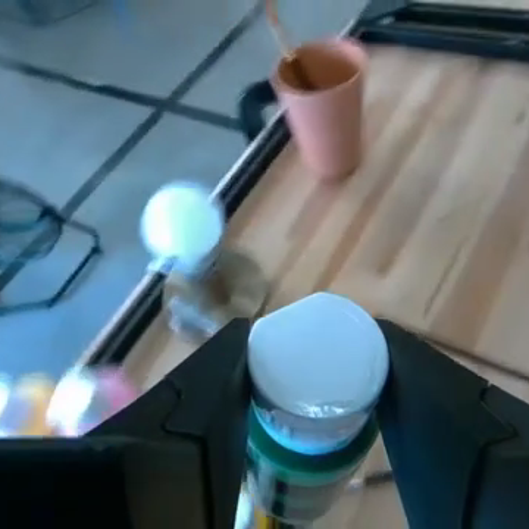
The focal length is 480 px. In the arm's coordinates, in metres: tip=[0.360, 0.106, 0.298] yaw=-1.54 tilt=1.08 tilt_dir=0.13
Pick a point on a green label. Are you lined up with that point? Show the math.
Green label: at (313, 462)
Spot straight below the gripper: (313, 351)
Offset right in the image ≈ -0.002 m
Offset up in the image ≈ -0.024 m
Image right, in the arm's axes = (cos(yaw), sin(yaw)) = (cos(-1.54), sin(-1.54)) = (0.031, -1.000)
Image up, in the arm's axes = (-sin(yaw), cos(yaw)) = (1.000, 0.031)
Move = offset right × image right + offset up × image up = -0.002 × (0.031, -1.000) + (-0.024) × (1.000, 0.031) = (-0.024, 0.001) m
Goal = tip + move = (0.360, 0.106) + (-0.024, 0.001) = (0.336, 0.107) m
Length of the move = √((-0.024)² + 0.001²) = 0.024 m
Lined up (within 0.02 m)? 0.024 ≥ 0.02, so no
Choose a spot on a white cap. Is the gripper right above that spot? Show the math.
White cap: at (303, 432)
Spot straight below the gripper: (313, 351)
Offset right in the image ≈ -0.002 m
Offset up in the image ≈ -0.023 m
Image right, in the arm's axes = (cos(yaw), sin(yaw)) = (cos(-1.54), sin(-1.54)) = (0.031, -1.000)
Image up, in the arm's axes = (-sin(yaw), cos(yaw)) = (1.000, 0.031)
Move = offset right × image right + offset up × image up = -0.002 × (0.031, -1.000) + (-0.023) × (1.000, 0.031) = (-0.023, 0.001) m
Goal = tip + move = (0.360, 0.106) + (-0.023, 0.001) = (0.337, 0.107) m
Length of the move = √((-0.023)² + 0.001²) = 0.023 m
Lined up (within 0.02 m)? 0.023 ≥ 0.02, so no
